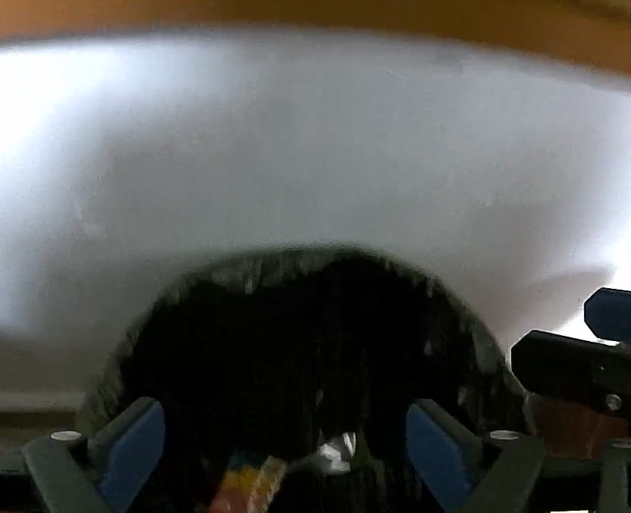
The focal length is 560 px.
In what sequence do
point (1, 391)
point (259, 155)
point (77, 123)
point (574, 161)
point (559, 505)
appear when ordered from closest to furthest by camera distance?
1. point (559, 505)
2. point (77, 123)
3. point (259, 155)
4. point (574, 161)
5. point (1, 391)

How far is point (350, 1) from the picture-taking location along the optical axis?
188mm

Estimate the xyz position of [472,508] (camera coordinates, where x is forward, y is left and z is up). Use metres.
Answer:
(0.073, -0.023, -0.036)

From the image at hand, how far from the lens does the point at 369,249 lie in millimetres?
392

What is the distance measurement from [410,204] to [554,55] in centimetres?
14.9

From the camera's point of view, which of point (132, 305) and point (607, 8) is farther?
point (132, 305)

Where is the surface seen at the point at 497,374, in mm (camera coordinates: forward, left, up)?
(347, -120, -77)

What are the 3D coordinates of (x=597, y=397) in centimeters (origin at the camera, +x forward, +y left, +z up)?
(12.6, -7.3, -3.5)

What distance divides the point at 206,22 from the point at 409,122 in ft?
0.44

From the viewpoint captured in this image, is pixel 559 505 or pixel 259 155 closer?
pixel 559 505

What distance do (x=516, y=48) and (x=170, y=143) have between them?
17.2 cm

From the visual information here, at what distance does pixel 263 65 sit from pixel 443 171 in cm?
13.7

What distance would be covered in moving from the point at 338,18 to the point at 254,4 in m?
0.03

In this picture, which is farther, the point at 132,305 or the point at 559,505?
the point at 132,305

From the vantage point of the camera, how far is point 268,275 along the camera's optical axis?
370mm

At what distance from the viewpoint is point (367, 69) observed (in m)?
0.25

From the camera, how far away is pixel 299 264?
0.37 metres

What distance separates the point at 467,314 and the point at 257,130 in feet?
0.65

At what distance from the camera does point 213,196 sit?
315mm

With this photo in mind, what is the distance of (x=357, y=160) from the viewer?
307 millimetres

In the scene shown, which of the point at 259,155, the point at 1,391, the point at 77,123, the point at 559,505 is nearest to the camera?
the point at 559,505

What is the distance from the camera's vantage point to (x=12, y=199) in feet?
0.93

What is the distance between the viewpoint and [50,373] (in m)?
0.50
